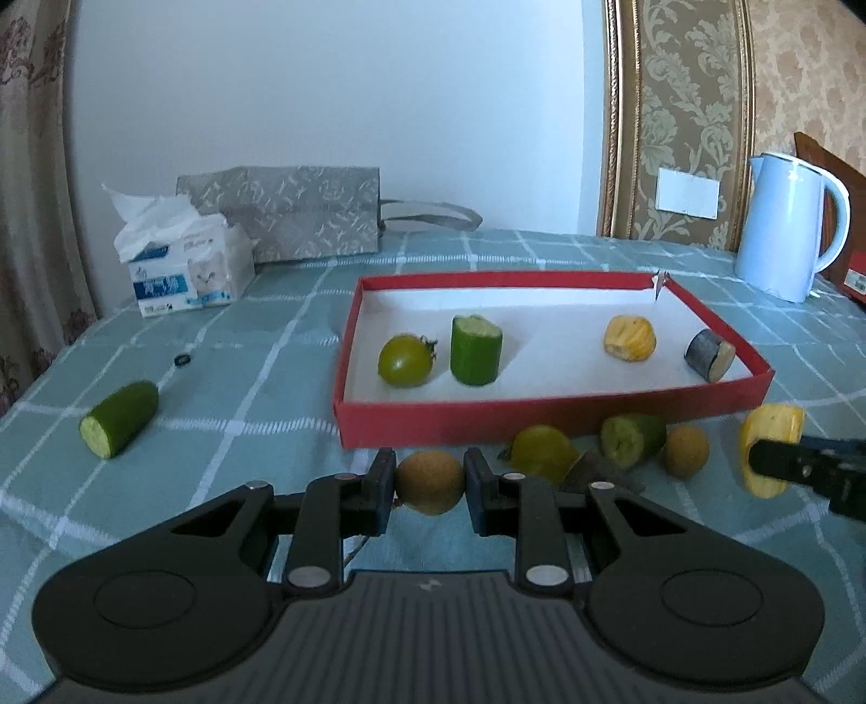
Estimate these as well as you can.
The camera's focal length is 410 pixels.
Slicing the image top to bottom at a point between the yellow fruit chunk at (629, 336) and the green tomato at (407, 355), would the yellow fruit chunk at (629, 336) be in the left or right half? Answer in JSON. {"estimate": "right"}
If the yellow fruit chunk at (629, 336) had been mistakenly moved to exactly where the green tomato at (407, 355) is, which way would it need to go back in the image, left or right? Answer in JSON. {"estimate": "right"}
